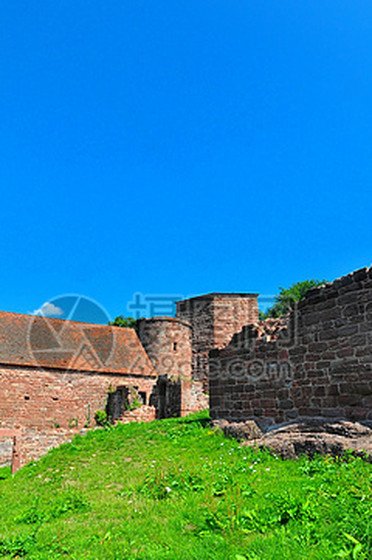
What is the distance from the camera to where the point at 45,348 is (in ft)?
87.8

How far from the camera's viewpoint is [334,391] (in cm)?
951

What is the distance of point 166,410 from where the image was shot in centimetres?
2317

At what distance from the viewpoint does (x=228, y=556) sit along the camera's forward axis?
14.4 ft

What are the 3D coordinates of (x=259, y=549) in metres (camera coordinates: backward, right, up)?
(-4.49, 0.82, -3.00)

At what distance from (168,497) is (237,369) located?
17.2ft

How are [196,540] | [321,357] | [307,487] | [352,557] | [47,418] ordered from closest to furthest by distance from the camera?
[352,557] → [196,540] → [307,487] → [321,357] → [47,418]

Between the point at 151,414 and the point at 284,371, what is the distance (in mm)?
11411

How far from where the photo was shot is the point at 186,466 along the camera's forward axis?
8.89m

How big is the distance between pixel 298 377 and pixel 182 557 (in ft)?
21.3

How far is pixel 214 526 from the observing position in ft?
18.0

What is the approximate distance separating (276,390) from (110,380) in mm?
18718

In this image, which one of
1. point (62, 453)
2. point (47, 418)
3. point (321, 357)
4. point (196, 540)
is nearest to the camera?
point (196, 540)

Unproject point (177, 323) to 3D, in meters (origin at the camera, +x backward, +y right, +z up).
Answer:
(-34.59, -0.74, -3.69)

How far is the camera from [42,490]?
918 cm

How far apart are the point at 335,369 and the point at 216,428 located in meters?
3.86

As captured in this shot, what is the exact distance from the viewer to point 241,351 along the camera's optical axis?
12.0 metres

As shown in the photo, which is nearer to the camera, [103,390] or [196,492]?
[196,492]

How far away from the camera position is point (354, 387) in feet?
30.0

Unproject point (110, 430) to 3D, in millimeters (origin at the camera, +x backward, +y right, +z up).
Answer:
(-16333, -2976, -5995)

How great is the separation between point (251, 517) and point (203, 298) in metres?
35.3

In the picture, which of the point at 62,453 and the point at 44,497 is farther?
the point at 62,453

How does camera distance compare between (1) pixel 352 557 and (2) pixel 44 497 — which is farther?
(2) pixel 44 497
